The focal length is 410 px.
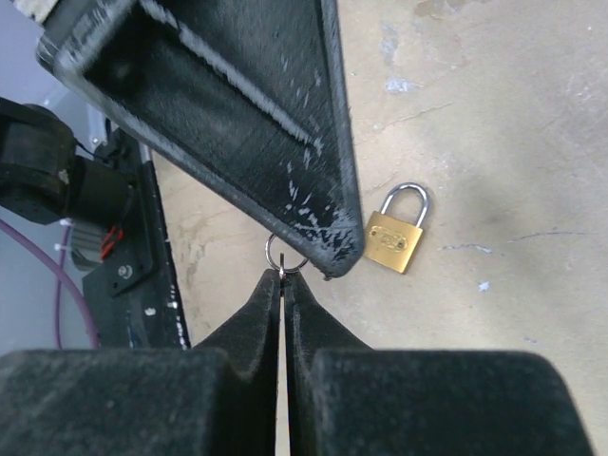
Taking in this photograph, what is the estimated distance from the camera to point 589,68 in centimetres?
24.3

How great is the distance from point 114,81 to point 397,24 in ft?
0.937

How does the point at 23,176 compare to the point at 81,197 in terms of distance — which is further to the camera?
the point at 81,197

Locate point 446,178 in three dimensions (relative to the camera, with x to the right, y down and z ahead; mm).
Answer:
(91, -32, 270)

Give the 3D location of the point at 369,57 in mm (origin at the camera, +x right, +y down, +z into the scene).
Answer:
(50, -133, 326)

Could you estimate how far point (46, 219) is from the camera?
363 millimetres

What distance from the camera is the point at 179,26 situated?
91mm

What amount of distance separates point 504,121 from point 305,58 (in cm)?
20.5

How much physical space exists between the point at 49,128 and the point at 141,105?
31.0cm

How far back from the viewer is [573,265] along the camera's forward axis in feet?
0.729

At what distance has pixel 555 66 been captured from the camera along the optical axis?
0.829 ft

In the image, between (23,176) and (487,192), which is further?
(23,176)

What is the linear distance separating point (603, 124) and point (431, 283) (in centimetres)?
12.8

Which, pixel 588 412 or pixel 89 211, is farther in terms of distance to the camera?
pixel 89 211

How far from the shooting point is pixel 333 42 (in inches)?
3.84

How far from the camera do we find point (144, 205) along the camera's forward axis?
0.414 meters

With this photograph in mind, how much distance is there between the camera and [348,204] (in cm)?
10.7
